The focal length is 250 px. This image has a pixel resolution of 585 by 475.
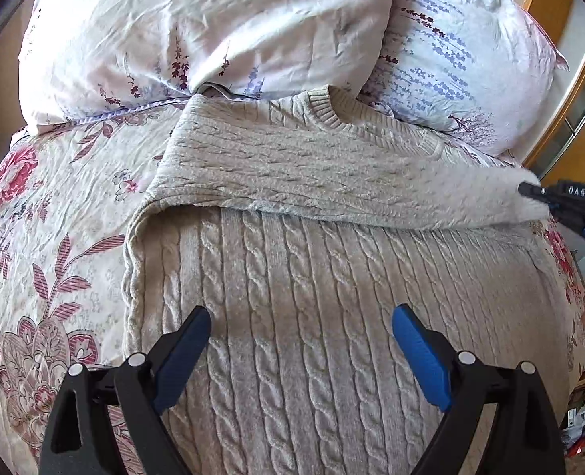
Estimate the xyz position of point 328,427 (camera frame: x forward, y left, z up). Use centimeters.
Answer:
(10.1, -1.8, -10.1)

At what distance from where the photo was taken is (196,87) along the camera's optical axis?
22.9 centimetres

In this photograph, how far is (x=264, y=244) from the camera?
157 mm

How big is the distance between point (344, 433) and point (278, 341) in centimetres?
6.6

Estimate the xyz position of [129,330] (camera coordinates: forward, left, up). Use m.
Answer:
(0.103, 0.087, -0.049)

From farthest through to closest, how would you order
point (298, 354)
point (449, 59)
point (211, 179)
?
point (449, 59)
point (211, 179)
point (298, 354)

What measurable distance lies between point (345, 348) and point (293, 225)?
0.290 feet

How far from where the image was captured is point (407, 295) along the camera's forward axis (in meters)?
0.155

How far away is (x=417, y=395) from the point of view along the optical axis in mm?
115

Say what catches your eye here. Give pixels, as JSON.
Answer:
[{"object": "flowered bedspread", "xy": [55, 230]}, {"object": "cream cable-knit sweater", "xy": [303, 285]}]

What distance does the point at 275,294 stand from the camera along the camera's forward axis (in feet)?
0.455

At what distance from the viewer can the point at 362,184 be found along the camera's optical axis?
0.610 ft

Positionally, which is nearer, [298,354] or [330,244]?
[298,354]

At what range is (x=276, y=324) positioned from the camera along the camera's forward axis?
129 millimetres

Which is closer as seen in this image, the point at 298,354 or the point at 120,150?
the point at 298,354

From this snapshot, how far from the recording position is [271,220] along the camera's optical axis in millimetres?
170

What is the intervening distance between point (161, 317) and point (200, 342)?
3.4 cm

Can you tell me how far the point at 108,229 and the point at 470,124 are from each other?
1.667 feet
